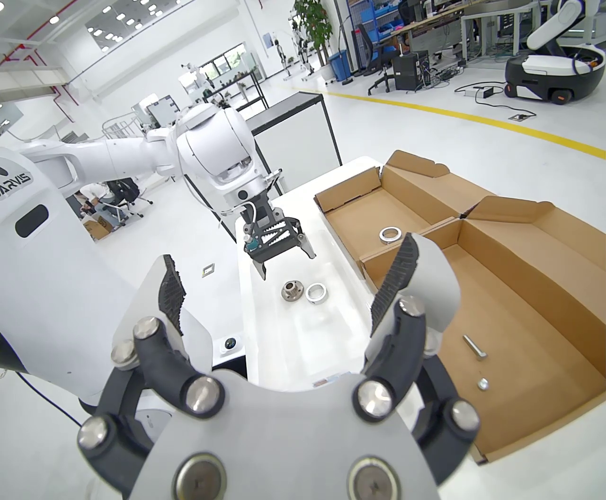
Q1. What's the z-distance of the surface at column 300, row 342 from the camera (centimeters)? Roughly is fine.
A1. Approximately 46 cm.

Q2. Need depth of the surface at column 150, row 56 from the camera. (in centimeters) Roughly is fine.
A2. That's 486 cm.

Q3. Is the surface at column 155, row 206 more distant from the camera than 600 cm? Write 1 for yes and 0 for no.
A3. 0

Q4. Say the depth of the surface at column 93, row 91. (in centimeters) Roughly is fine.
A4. Somewhere near 501 cm.

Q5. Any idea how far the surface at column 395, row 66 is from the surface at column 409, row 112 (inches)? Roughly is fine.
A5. ~43 in

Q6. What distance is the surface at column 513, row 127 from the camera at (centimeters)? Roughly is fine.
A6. Depth: 168 cm.

